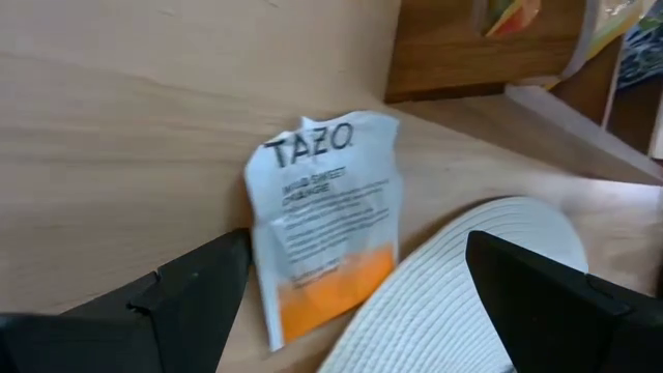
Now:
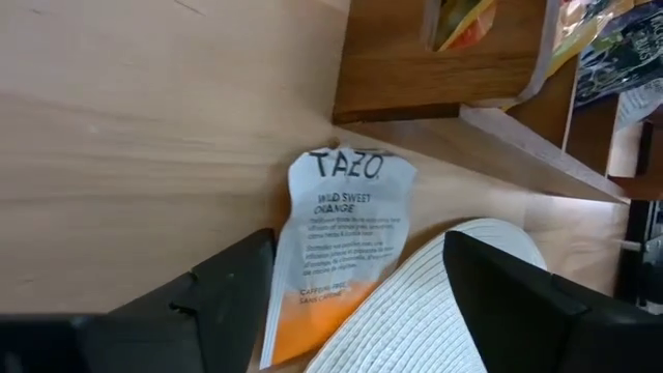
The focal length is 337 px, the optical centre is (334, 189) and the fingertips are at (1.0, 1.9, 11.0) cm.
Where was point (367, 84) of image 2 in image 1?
[417, 67]
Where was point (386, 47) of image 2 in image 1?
[436, 32]
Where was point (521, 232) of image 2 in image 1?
[558, 213]
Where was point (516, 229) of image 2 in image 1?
[553, 209]
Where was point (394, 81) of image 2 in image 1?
[442, 63]
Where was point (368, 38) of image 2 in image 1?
[418, 25]
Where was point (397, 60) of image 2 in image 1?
[446, 45]
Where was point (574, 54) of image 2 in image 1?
[616, 36]
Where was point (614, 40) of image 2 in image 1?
[661, 20]
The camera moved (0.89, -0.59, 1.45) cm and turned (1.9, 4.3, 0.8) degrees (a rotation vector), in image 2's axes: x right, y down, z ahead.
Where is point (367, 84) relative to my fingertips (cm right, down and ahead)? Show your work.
Same point in image 1: (417, 67)
Lens distortion: small
Corrected for the turn = (417, 67) rotated by (-1.9, -4.3, -0.8) degrees = (388, 80)
Parallax in x = 388 - 367 = 21 px
Pixels from centre = 388 - 334 = 54 px
Depth = (focal length * move right - pixels from centre * move ahead) / parallax = (337 * 0.89 - 54 * 1.45) / 21 = (299.93 - 78.3) / 21 = 221.63 / 21 = 10.6 cm
Right of the camera = (x - centre x) * depth / focal length = (367 - 334) * 10.6 / 337 = 1.0 cm
Down from the camera = (y - centre y) * depth / focal length = (84 - 189) * 10.6 / 337 = -3.3 cm
From the fingertips = (right, down, depth) - fingertips = (1.0, -3.3, 10.6) - (1.0, 1.9, 11.0) = (0.0, -5.2, -0.4) cm
Is that point where the fingertips would close? no
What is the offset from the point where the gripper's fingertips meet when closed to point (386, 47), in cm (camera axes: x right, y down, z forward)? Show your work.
Same point in image 1: (436, 32)
Lens distortion: small
Corrected for the turn = (436, 32) rotated by (-1.9, -4.3, -0.8) degrees = (406, 47)
Parallax in x = 406 - 386 = 20 px
Pixels from centre = 406 - 334 = 72 px
Depth = (focal length * move right - pixels from centre * move ahead) / parallax = (337 * 0.89 - 72 * 1.45) / 20 = (299.93 - 104.4) / 20 = 195.53 / 20 = 9.8 cm
Right of the camera = (x - centre x) * depth / focal length = (386 - 334) * 9.8 / 337 = 1.5 cm
Down from the camera = (y - centre y) * depth / focal length = (47 - 189) * 9.8 / 337 = -4.1 cm
From the fingertips = (right, down, depth) - fingertips = (1.5, -4.1, 9.8) - (1.0, 1.9, 11.0) = (0.5, -6.0, -1.2) cm
Is that point where the fingertips would close? no
